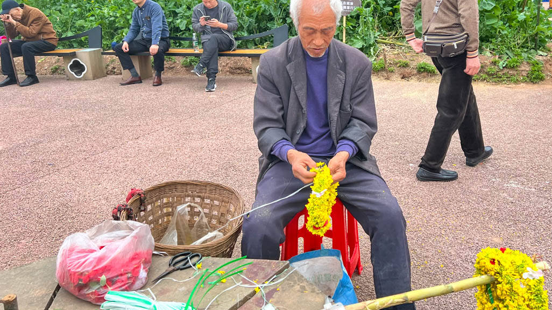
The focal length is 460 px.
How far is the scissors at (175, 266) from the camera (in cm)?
191.6
